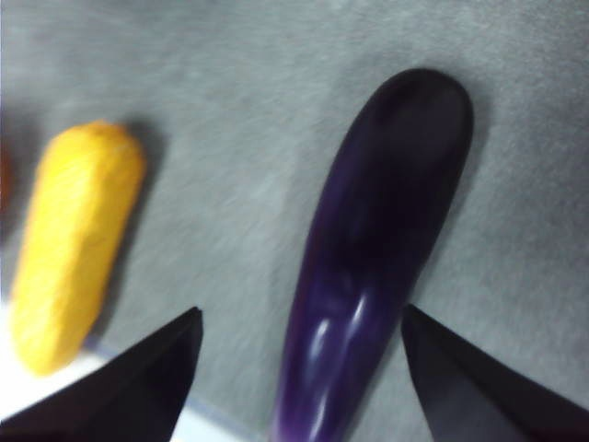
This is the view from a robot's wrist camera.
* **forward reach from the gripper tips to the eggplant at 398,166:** 2.1 inches
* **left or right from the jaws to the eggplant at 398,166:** Right
